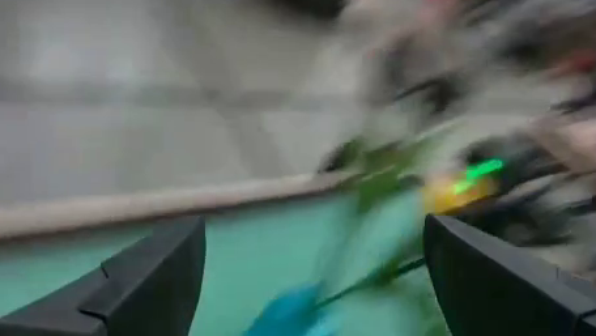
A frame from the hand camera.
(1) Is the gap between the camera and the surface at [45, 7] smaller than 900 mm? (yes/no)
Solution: no
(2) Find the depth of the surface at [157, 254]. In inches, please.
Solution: about 3.1 in
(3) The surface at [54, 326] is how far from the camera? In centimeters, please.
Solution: about 5.1 cm
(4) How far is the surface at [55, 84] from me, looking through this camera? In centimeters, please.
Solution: about 182.6 cm
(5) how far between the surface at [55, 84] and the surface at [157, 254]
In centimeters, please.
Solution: about 207.6 cm
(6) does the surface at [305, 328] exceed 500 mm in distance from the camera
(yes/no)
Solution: no
